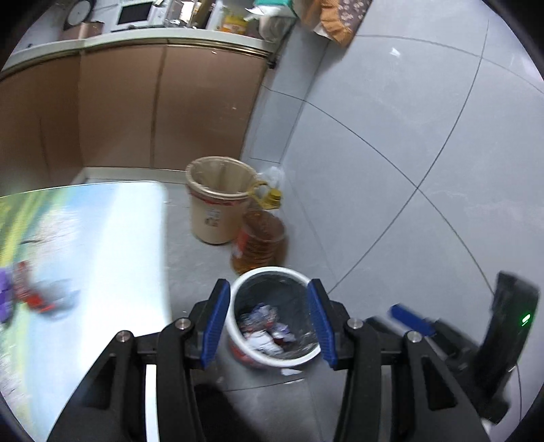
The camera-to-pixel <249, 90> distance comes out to 30.2 inches.
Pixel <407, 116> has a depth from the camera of 11.6 inches.
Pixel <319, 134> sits 23.6 inches from the camera.
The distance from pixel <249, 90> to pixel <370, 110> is 23.4 inches.
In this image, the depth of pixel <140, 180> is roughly 37.6 inches.
